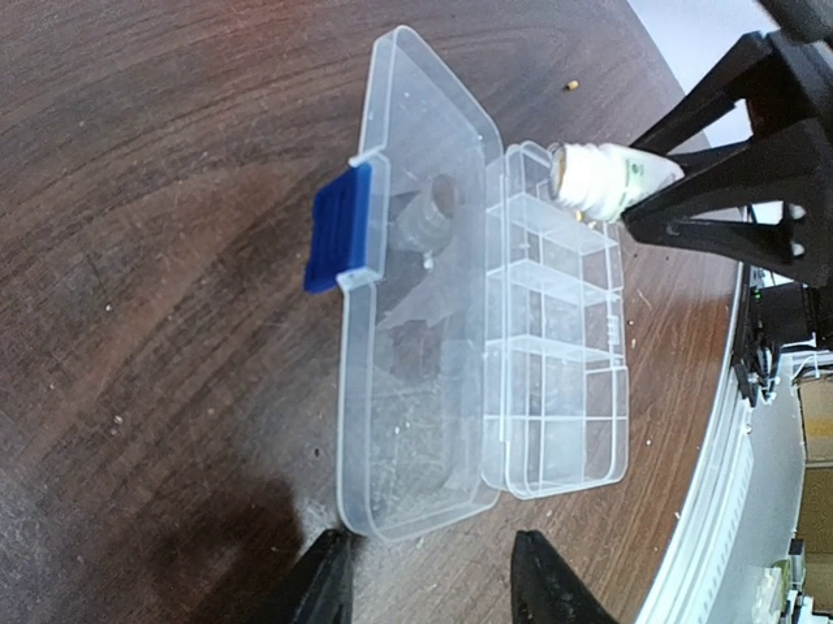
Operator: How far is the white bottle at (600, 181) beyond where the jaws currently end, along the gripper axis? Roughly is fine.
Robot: roughly 82mm
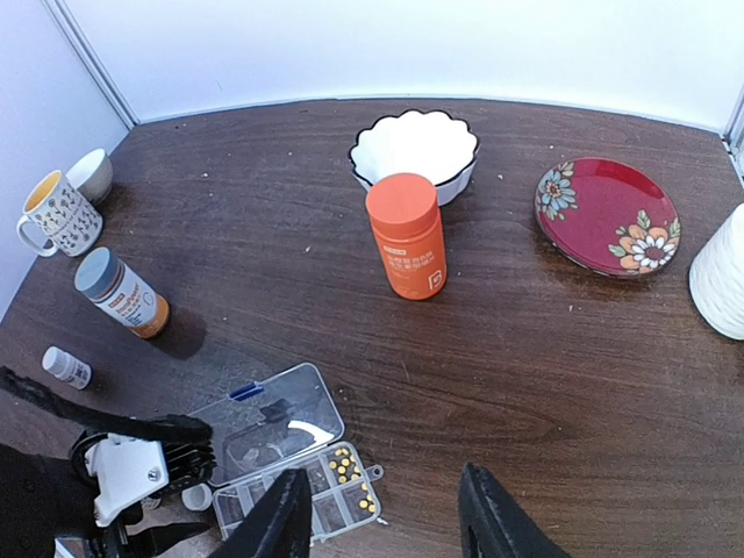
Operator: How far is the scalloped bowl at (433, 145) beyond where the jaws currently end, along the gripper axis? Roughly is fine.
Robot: roughly 396mm
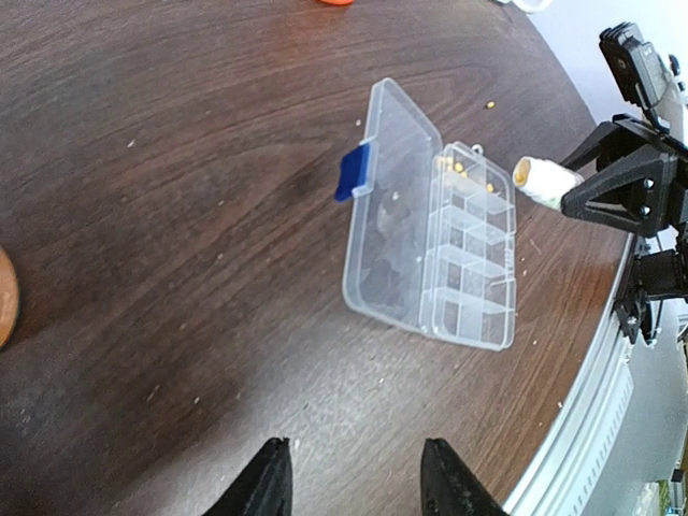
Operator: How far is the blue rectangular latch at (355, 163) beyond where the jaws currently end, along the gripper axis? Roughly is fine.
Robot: roughly 104mm
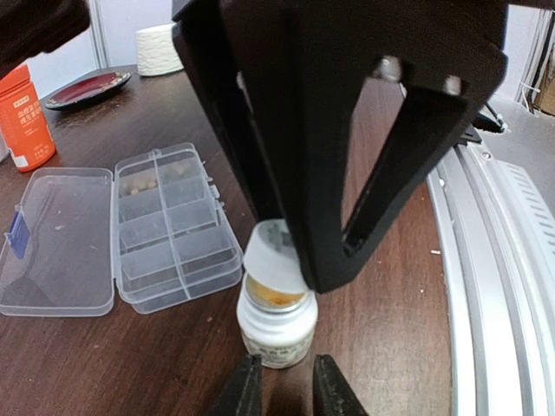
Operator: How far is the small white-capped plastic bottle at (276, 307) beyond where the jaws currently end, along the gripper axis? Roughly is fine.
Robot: roughly 6mm
